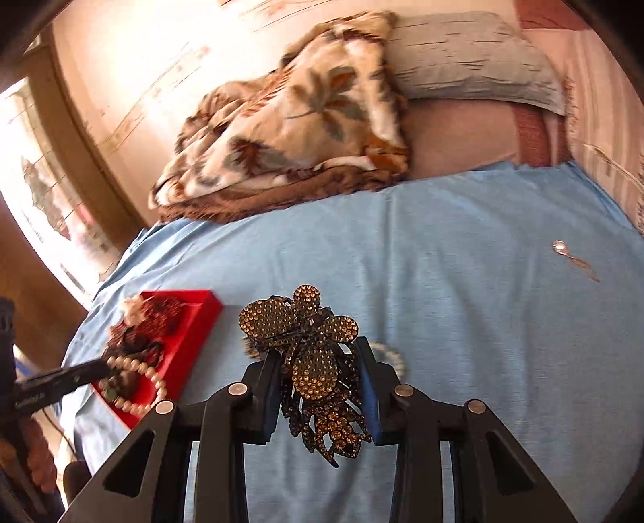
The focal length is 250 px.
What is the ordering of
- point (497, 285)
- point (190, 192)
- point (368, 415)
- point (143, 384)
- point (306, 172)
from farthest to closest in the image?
point (190, 192), point (306, 172), point (143, 384), point (497, 285), point (368, 415)

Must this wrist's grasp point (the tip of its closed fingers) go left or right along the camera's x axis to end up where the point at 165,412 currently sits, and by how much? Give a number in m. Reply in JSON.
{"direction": "left", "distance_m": 0.051}

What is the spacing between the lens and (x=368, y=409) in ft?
0.249

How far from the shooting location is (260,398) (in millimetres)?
75

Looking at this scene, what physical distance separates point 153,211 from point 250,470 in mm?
1435

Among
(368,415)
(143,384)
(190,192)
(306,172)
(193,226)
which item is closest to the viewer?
(368,415)

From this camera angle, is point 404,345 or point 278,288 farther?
point 278,288

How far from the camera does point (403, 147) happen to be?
0.388m

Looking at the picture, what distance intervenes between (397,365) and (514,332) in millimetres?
119

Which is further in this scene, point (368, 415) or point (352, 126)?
point (352, 126)

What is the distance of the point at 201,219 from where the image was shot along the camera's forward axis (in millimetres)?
598

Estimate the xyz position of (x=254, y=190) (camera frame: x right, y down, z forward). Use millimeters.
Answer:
(-139, -192, 509)

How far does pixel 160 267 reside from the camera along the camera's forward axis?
0.538 m

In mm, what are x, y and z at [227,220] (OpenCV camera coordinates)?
(-226, -142, 577)

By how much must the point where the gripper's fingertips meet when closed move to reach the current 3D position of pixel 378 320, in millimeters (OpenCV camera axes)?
(61, 8, 116)

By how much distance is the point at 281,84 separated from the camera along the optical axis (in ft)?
1.252

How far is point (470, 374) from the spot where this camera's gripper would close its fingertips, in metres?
0.142

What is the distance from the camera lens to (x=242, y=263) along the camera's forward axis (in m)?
0.412

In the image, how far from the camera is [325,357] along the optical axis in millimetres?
95

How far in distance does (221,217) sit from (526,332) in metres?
0.640

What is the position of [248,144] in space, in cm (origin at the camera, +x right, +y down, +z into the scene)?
(-13.7, -26.3, 42.2)

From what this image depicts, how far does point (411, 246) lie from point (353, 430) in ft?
0.842

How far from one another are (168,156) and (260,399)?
121.0cm

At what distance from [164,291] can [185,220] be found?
33.0 cm

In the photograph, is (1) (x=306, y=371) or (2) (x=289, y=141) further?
(2) (x=289, y=141)

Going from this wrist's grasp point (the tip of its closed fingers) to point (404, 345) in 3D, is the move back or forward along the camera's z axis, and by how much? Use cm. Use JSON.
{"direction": "forward", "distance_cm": 8.6}

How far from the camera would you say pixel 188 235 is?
1.895 ft
